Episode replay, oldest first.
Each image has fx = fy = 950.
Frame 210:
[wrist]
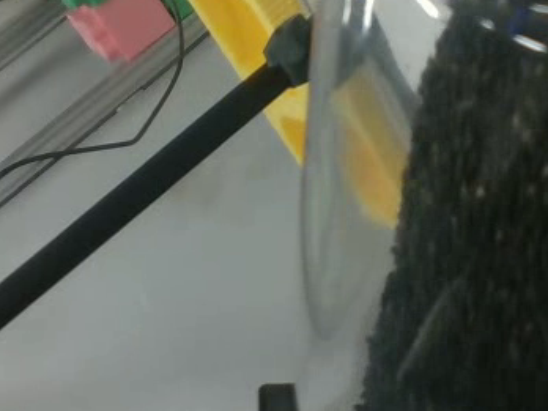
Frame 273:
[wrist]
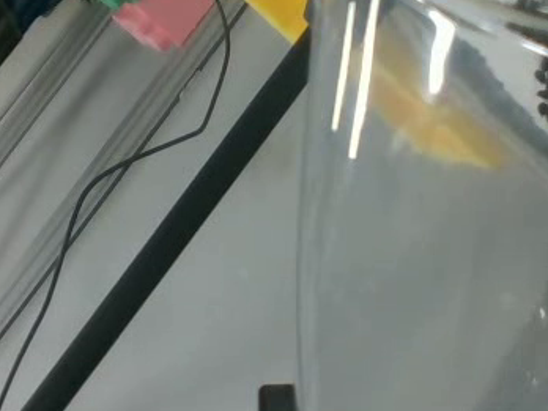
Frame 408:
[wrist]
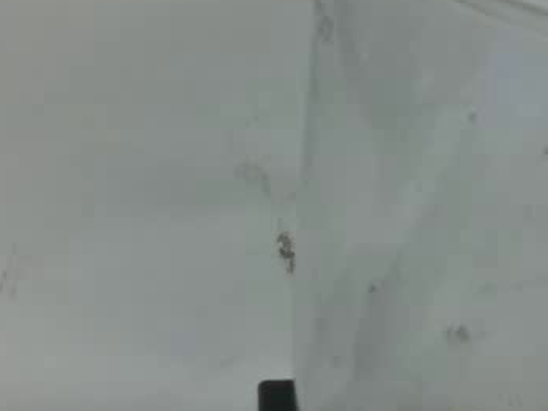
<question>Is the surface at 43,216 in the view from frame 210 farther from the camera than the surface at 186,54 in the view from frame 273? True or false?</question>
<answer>False.</answer>
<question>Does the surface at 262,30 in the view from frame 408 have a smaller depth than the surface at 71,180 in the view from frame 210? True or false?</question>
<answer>True.</answer>
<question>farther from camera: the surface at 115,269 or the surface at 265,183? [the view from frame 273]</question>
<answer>surface at 115,269</answer>
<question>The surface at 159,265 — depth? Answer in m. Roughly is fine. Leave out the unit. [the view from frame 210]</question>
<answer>1.5</answer>
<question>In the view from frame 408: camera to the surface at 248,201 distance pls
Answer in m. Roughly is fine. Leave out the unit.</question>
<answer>0.3</answer>
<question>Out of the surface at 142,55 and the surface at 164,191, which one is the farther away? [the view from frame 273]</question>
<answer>surface at 142,55</answer>
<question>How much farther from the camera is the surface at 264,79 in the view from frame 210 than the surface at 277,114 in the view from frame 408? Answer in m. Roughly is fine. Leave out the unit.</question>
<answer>0.2</answer>
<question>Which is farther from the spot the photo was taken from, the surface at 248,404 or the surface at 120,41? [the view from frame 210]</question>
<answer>surface at 120,41</answer>
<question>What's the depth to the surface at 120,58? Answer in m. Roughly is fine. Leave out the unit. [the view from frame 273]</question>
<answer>2.9</answer>
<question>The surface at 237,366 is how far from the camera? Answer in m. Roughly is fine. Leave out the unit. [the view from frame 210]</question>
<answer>1.2</answer>
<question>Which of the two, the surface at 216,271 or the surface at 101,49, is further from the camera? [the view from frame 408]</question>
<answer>surface at 101,49</answer>
